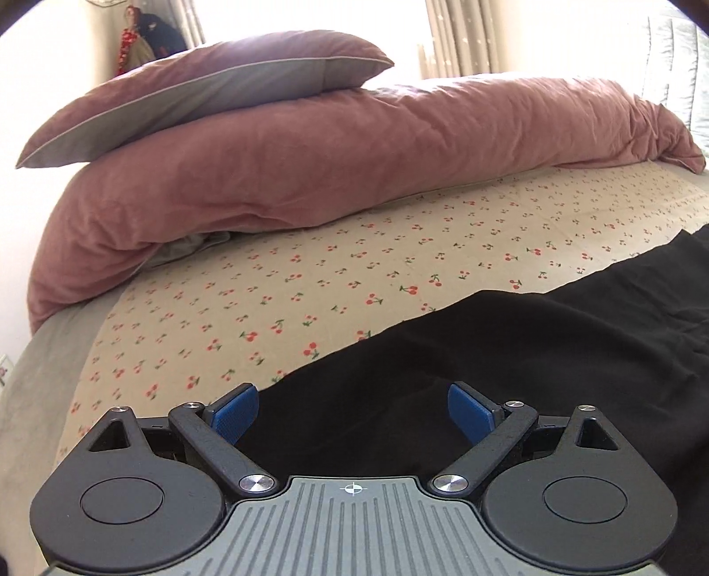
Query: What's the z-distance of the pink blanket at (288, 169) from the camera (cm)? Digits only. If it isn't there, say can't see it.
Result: 37.4
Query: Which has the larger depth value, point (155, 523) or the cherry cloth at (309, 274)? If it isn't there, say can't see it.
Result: cherry cloth at (309, 274)
